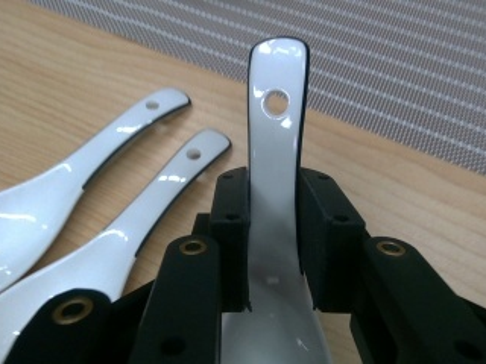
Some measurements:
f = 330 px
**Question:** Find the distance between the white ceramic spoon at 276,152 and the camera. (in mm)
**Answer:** Looks like 92 mm.

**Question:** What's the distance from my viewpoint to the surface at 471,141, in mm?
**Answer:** Estimated at 162 mm.

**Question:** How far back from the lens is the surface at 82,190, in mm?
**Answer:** It's 141 mm away.

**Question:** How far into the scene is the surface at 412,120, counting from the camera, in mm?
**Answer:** 168 mm, roughly.

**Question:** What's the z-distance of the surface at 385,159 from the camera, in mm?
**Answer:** Roughly 158 mm.

